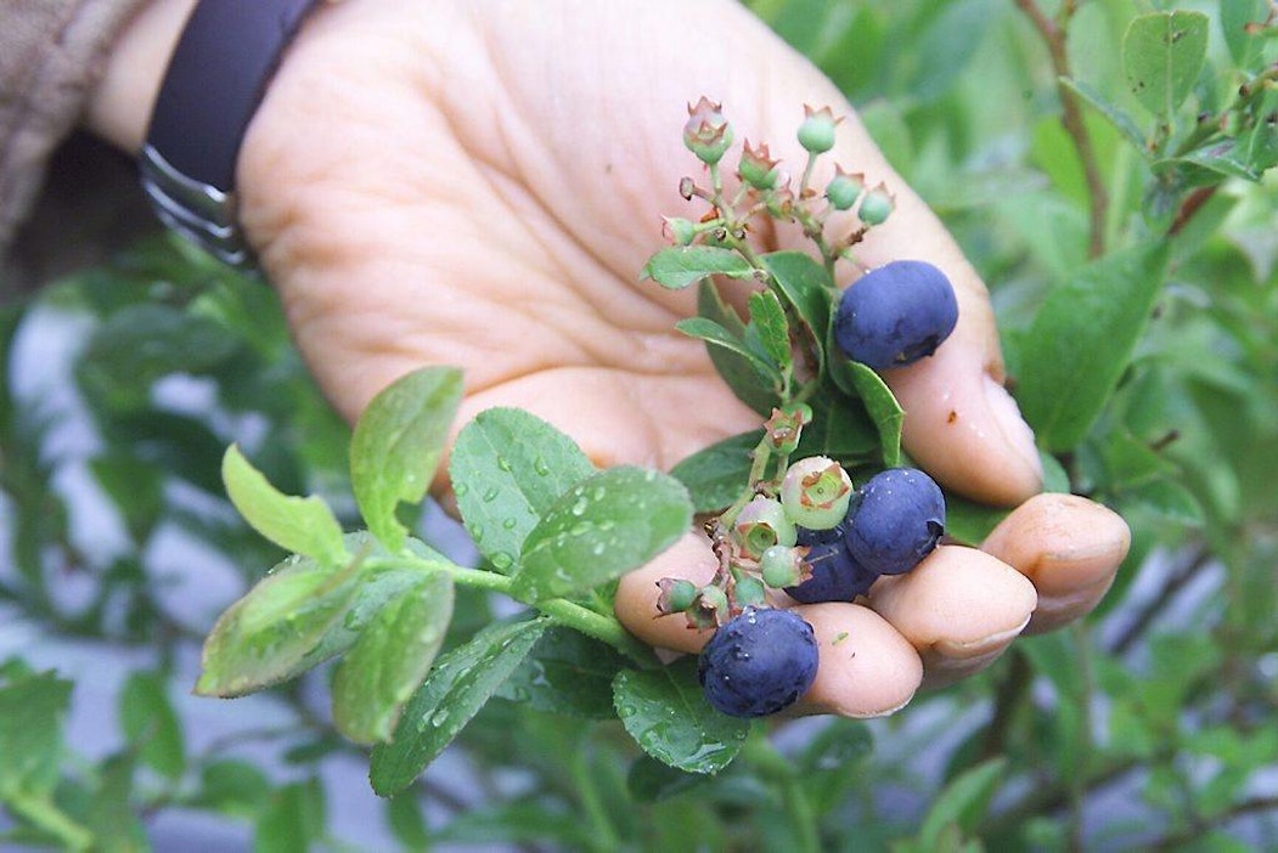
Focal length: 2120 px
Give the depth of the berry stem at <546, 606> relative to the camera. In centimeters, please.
23.8 cm
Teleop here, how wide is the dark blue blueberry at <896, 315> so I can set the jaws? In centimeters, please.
1.6 cm
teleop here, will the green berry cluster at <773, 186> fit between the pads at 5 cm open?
yes
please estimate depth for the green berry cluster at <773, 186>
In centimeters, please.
26.1 cm
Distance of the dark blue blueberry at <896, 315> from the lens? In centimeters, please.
25.8 cm
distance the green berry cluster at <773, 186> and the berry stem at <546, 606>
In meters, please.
0.061 m
